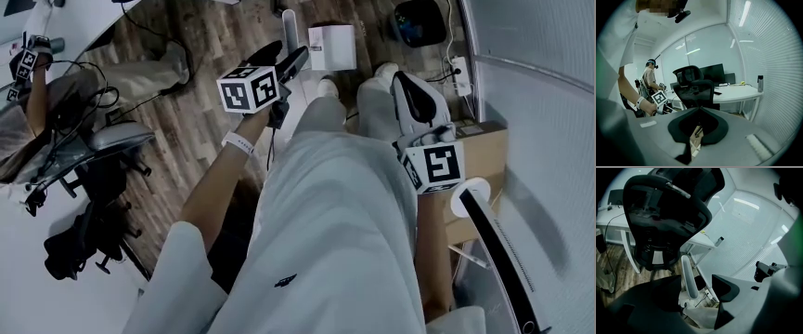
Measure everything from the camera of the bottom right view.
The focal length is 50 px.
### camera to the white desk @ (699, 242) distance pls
22.1 inches

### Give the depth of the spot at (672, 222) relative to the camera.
9.2 inches

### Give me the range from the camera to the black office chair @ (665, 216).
7.2 inches

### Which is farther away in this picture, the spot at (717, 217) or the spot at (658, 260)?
the spot at (717, 217)

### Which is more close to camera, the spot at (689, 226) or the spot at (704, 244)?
the spot at (689, 226)

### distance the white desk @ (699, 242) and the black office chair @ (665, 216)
16.6 inches

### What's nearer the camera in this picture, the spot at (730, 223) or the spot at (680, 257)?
the spot at (730, 223)

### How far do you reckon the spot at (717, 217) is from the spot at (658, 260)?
53.3 inches

